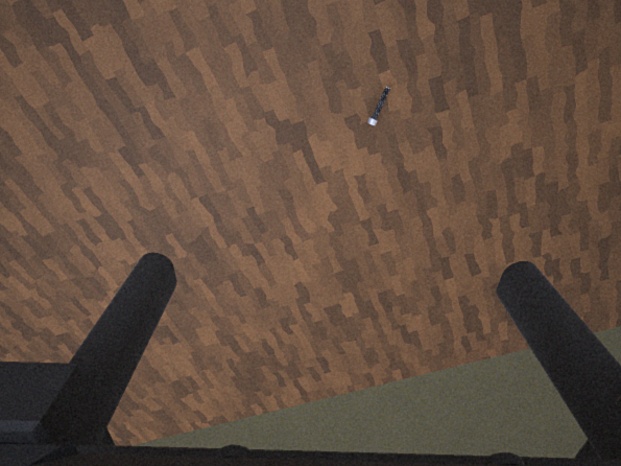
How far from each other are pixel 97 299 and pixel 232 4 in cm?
33.0

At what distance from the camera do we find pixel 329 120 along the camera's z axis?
0.309 m

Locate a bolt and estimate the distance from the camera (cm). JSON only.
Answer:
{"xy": [378, 108], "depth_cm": 29.9}

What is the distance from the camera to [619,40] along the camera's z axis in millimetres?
280

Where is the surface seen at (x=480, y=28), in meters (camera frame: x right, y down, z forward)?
(0.127, -0.153, 0.276)

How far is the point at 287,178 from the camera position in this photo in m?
0.334

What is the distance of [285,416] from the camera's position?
79.40 inches

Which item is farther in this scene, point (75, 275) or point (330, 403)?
point (330, 403)

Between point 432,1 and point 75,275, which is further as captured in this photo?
point 75,275

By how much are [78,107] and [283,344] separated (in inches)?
12.53

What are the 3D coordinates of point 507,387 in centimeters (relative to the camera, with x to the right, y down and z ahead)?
(100.7, 78.9, 189.8)

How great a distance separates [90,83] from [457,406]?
7.238 ft

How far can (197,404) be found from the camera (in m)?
0.496

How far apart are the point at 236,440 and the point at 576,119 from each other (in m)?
2.329

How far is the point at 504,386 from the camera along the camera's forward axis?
1894 mm

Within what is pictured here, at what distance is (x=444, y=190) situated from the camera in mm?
341

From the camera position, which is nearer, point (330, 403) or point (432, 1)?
point (432, 1)

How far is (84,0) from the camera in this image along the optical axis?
26.5 centimetres
